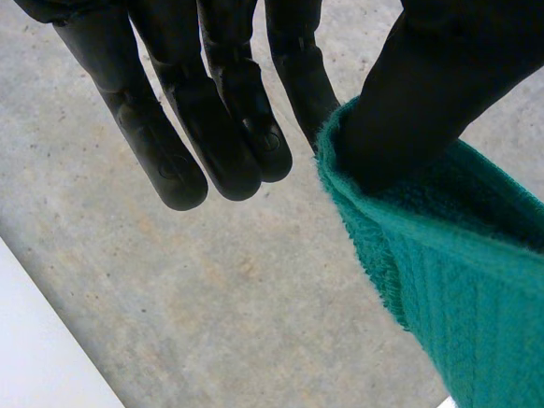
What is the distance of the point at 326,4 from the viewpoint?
2.438 feet

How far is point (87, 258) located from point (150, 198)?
15.8 cm

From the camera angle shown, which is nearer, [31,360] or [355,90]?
[31,360]

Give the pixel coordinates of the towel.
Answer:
[475, 286]

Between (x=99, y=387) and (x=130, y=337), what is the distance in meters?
0.090

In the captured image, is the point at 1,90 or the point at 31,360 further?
the point at 1,90

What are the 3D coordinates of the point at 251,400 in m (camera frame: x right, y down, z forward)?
(-0.036, 0.350, 0.648)

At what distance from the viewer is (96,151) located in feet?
2.286

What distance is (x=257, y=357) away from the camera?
65.7cm

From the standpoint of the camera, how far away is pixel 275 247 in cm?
68.1

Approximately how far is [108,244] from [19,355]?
0.702 feet

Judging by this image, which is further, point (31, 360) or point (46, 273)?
point (46, 273)

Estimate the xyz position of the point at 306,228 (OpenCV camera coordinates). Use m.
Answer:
(0.064, 0.045, 0.685)

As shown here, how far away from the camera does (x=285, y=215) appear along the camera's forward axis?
688mm

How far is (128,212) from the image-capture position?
27.02 inches

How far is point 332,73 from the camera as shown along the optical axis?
72.6 cm

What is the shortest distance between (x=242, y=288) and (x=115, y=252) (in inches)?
9.57

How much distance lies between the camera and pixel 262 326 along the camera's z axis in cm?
66.4
